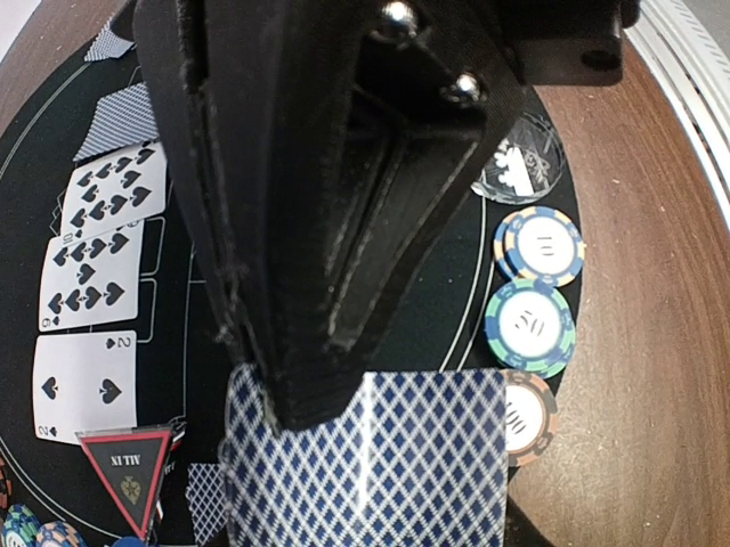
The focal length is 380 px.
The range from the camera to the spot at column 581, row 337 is sixteen centimetres.
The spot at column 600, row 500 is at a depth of fourteen centimetres.
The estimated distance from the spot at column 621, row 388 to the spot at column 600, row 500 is five centimetres.
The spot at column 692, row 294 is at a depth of sixteen centimetres.
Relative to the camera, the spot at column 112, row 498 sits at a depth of fifteen centimetres.
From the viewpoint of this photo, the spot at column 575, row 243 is sixteen centimetres away.
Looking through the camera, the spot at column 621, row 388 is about fifteen centimetres away.
